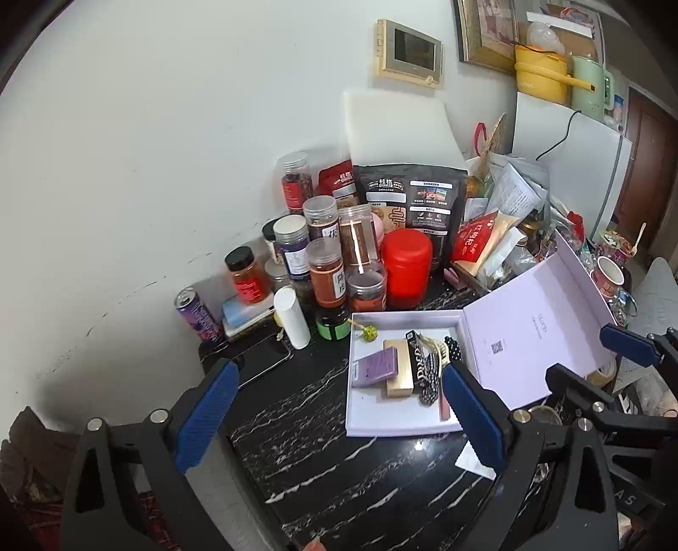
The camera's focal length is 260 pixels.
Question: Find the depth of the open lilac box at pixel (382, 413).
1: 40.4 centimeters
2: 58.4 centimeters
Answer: 1

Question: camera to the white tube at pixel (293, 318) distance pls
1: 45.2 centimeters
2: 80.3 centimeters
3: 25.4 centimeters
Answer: 1

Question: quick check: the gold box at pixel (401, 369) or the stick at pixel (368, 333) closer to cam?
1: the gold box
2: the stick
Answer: 1

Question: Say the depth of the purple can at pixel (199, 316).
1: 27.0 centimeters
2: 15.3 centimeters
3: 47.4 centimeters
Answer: 3

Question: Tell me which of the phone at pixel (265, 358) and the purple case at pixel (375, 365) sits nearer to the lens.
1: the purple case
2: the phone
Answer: 1

